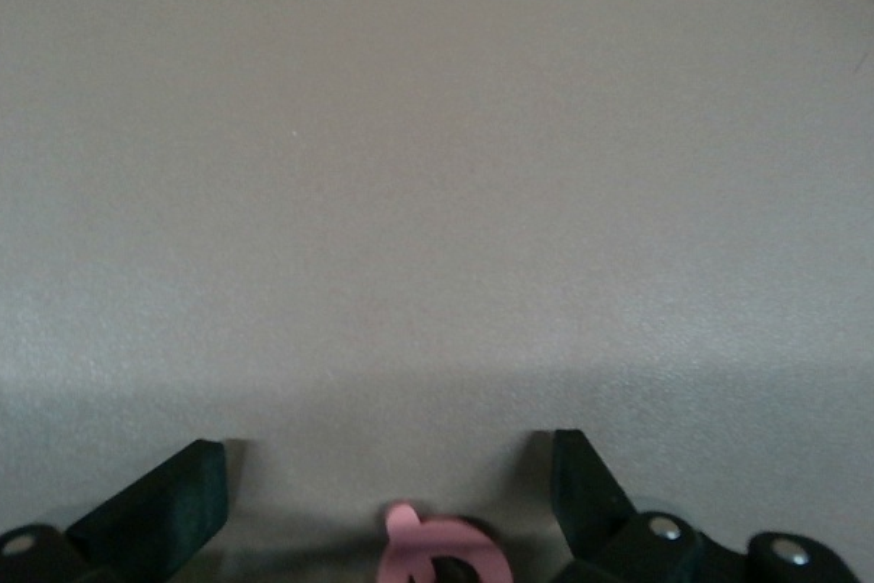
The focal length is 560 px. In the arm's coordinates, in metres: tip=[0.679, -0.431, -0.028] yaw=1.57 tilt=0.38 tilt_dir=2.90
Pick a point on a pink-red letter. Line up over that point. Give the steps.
Pink-red letter: at (443, 551)
Spot straight below the gripper: (390, 454)
Offset right in the image ~ 0.012 m
Offset up in the image ~ -0.020 m
Image right, in the arm's axes = (cos(yaw), sin(yaw)) = (cos(1.57), sin(1.57)) = (0.001, 1.000)
Image up, in the arm's axes = (-sin(yaw), cos(yaw)) = (-1.000, 0.001)
Move = offset right * image right + offset up * image up = 0.012 * (0.001, 1.000) + (-0.020) * (-1.000, 0.001) = (0.020, 0.012) m
Target = tip + move = (0.679, -0.431) + (0.020, 0.012) = (0.699, -0.419) m
Distance to move = sqrt(0.020**2 + 0.012**2) = 0.023 m
Lined up before the move (within 0.02 m)? 0.023 >= 0.02, so no
